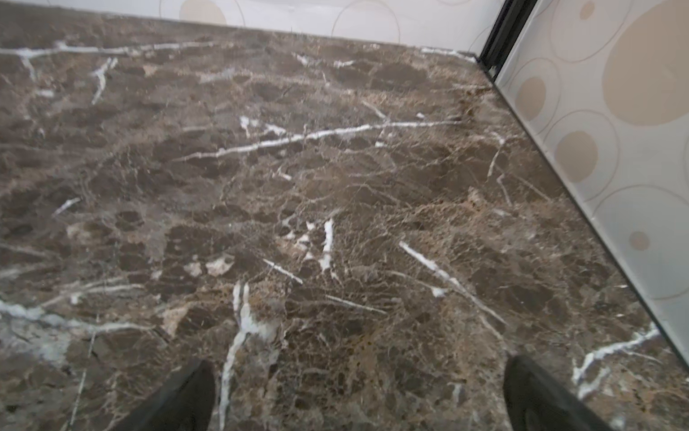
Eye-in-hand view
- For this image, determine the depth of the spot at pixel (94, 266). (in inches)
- Around 7.4 inches.
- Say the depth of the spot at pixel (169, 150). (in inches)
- Around 9.7 inches.
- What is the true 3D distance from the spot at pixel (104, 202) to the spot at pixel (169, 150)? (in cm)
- Around 5.7 centimeters.
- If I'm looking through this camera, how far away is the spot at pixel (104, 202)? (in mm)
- Around 213 millimeters.
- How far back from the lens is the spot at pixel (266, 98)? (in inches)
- Around 11.8 inches.
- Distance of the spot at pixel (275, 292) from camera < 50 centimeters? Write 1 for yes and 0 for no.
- 1
